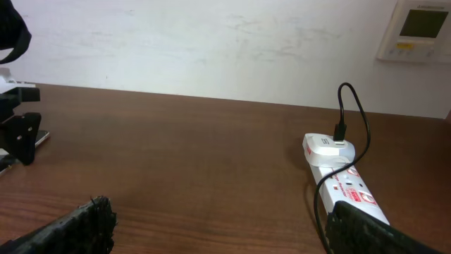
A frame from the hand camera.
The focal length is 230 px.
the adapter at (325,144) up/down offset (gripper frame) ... down by 9.8 cm
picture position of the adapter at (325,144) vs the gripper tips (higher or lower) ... higher
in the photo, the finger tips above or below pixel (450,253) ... above
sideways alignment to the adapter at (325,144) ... right by 15.4 cm
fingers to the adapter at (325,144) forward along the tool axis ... 23.4 cm
